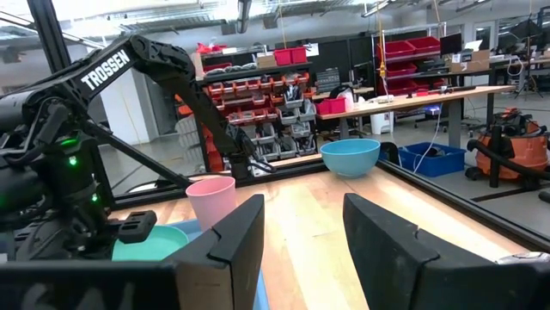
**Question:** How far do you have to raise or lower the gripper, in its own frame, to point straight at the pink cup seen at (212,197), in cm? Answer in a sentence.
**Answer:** Go 16.5 centimetres down.

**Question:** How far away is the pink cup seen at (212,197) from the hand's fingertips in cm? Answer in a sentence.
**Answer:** I'd put it at 36.4 centimetres.

